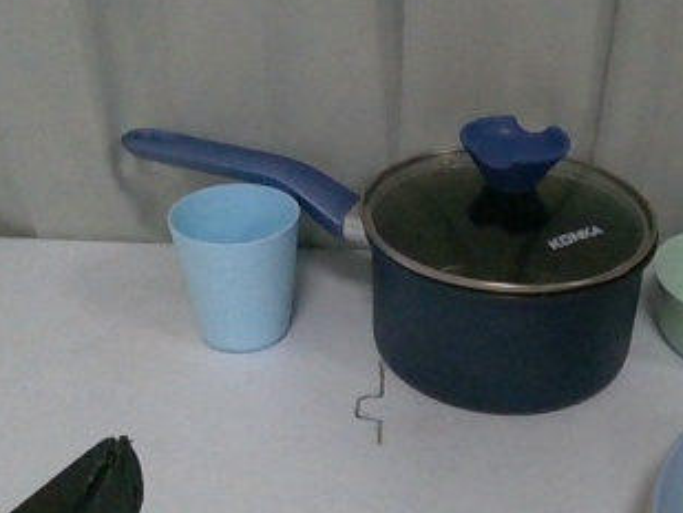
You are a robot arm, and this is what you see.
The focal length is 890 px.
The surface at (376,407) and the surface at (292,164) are 16.4 cm apart.
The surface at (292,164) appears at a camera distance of 56.4 cm.
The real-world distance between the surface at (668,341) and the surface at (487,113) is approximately 18.4 cm.
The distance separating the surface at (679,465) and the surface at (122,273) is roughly 39.3 cm.
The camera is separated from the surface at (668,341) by 54.2 cm.
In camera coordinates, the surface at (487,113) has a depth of 56.3 cm.
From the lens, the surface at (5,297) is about 60.6 cm away.
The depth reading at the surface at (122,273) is 63.0 cm.
